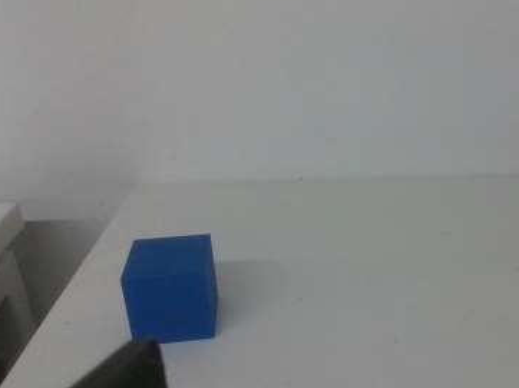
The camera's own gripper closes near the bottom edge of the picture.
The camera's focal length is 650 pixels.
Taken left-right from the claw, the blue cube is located 0.11 m to the left.
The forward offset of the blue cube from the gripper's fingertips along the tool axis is 0.26 m.
